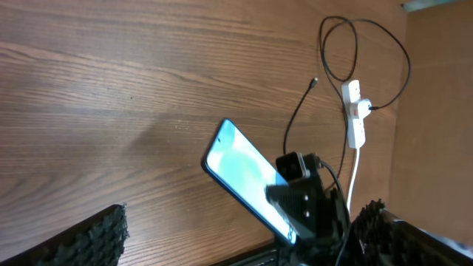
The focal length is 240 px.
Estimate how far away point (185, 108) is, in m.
0.415
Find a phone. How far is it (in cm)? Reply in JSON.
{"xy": [235, 163], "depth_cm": 25.6}
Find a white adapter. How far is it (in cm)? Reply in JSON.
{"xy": [357, 104], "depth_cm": 67.0}
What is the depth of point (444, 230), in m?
0.829
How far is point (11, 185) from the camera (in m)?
0.290
